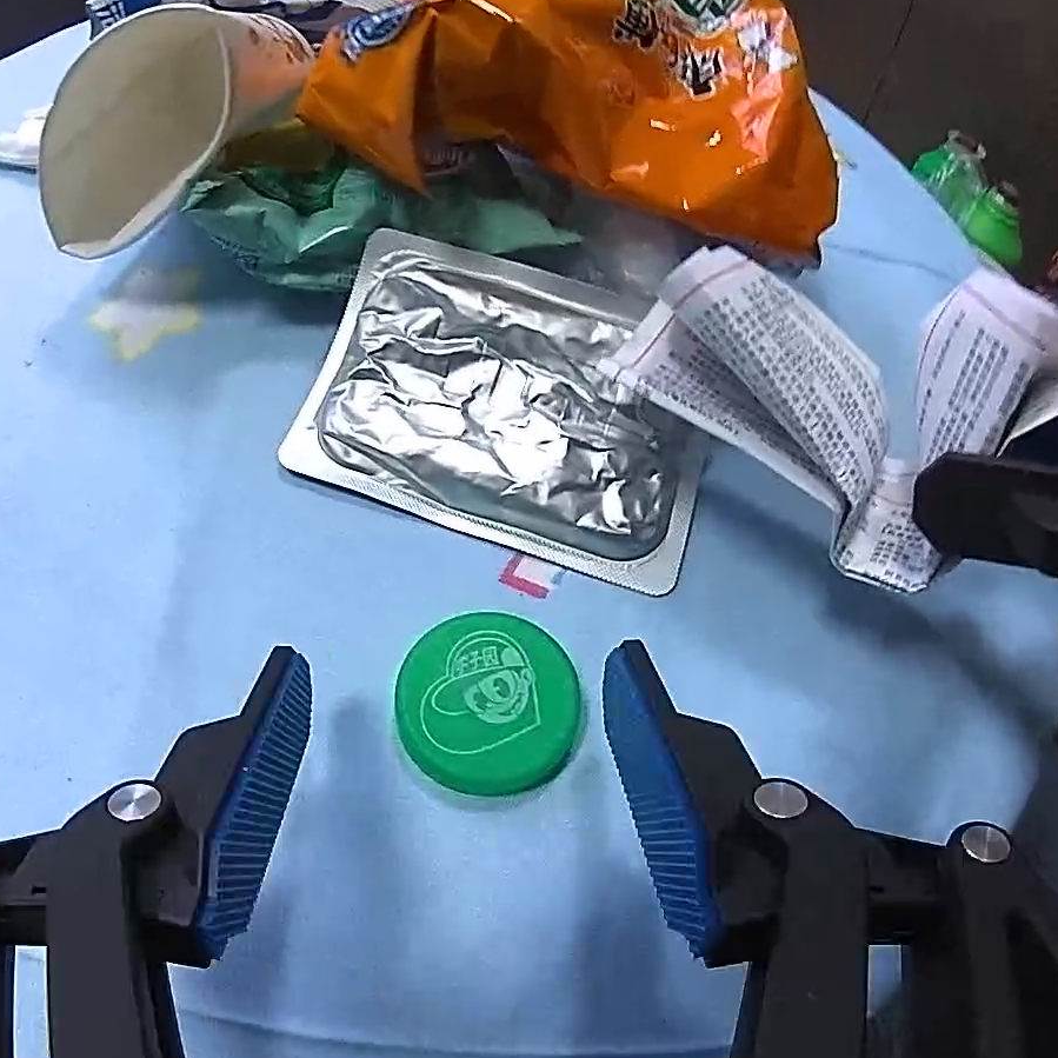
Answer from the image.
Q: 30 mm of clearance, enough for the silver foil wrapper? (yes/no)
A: No
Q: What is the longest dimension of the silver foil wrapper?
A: 97 mm
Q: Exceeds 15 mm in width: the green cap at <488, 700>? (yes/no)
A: Yes
